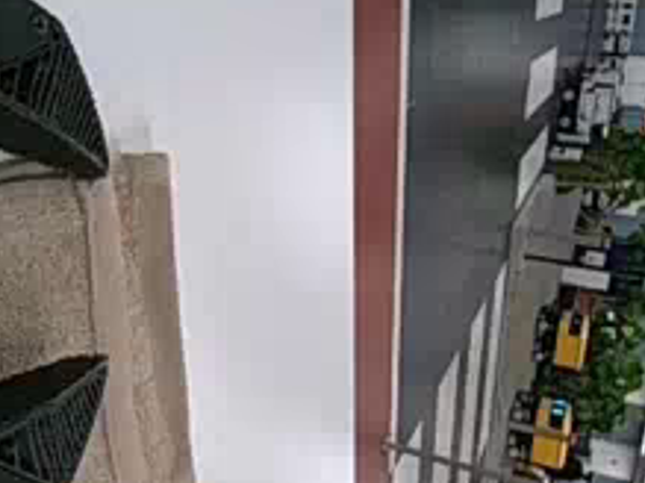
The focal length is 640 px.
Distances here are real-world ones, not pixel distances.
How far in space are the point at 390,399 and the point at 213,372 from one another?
335.7 centimetres

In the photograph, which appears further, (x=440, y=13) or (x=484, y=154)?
(x=484, y=154)

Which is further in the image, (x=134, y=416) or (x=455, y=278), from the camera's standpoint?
(x=455, y=278)

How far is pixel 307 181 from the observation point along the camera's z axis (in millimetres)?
355

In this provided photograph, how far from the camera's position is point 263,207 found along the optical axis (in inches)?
12.56

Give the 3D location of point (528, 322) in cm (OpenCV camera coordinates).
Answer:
(283.4, 111.8, 867.9)

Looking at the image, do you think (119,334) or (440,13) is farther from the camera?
(440,13)

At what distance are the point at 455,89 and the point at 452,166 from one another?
0.466 meters

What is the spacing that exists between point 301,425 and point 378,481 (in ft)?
11.149

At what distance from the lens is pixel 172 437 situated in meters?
0.276

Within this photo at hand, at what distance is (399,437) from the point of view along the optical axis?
3809 millimetres

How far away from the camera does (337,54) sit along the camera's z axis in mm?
364

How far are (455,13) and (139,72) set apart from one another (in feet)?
11.948

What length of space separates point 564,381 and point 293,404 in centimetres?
1021.6

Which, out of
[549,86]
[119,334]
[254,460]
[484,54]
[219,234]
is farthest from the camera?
[549,86]

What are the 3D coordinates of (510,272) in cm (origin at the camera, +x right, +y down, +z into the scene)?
(196.1, 32.5, 659.4)

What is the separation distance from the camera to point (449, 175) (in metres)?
3.961

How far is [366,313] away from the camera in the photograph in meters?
2.959

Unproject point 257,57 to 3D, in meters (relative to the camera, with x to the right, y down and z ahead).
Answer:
(-0.029, -0.084, 0.294)

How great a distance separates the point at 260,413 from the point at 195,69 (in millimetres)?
187

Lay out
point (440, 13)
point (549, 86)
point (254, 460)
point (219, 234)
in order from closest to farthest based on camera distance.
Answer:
point (219, 234) → point (254, 460) → point (440, 13) → point (549, 86)

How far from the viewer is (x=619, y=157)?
8.472m

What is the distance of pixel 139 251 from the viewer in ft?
0.799
